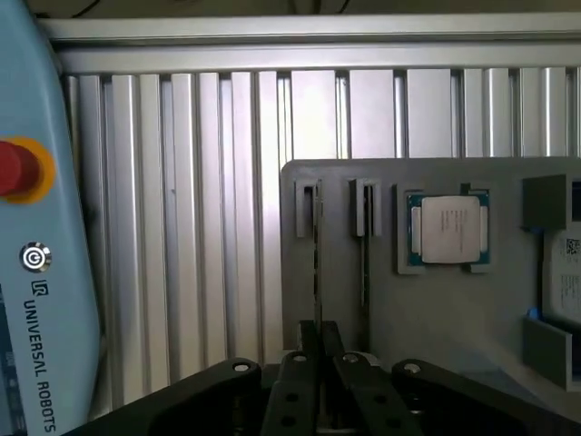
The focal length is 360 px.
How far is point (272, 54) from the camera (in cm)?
24.0
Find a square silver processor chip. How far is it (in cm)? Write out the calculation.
Position in the image: (450, 217)
Edge pixels: (450, 196), (450, 262)
Size in pixels = 262 - 196 = 66 px
Real size ≈ 4.2 cm
Depth = focal length × real size / size in pixels = 360 × 4.2 / 66 = 22.9 cm
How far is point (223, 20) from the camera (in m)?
0.24
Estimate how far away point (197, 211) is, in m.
0.24
